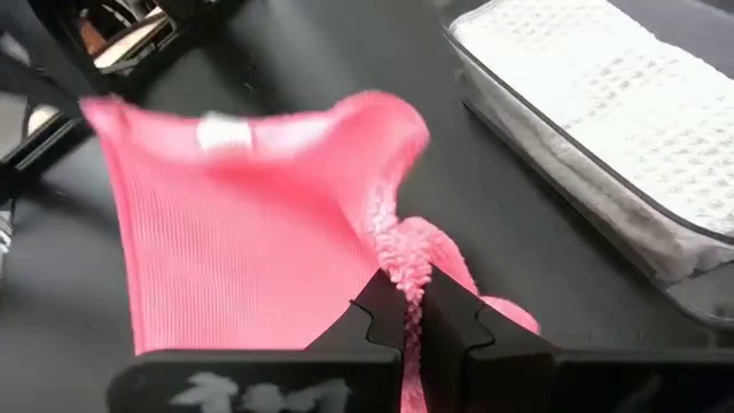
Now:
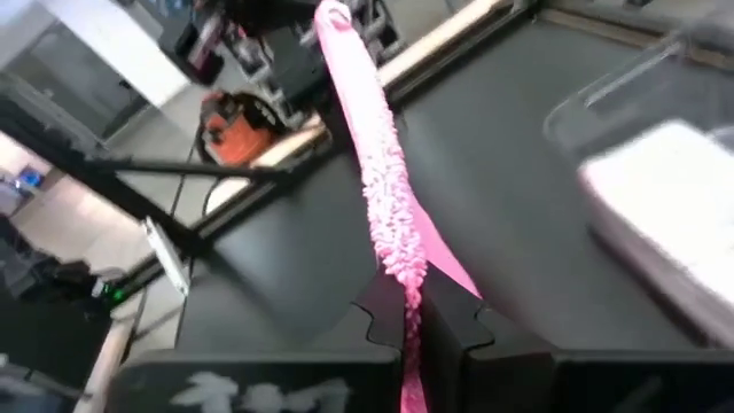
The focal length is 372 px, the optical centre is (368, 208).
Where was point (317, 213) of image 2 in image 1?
hidden
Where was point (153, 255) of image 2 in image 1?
out of view
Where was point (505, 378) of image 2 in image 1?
on the gripper
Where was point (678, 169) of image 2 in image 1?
[554, 19]
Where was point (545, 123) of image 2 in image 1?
out of view
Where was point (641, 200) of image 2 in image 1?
[516, 58]
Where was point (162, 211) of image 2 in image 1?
out of view
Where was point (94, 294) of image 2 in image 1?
out of view
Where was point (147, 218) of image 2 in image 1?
out of view
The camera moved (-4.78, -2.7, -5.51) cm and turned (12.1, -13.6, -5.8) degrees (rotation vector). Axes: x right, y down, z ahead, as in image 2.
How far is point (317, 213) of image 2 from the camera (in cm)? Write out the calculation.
Same point in image 1: hidden, so can't triangulate
Depth by eye ~ 55.7 cm
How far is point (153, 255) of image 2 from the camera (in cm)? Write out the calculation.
Same point in image 1: out of view, so can't triangulate
Depth by eye ~ 74.7 cm
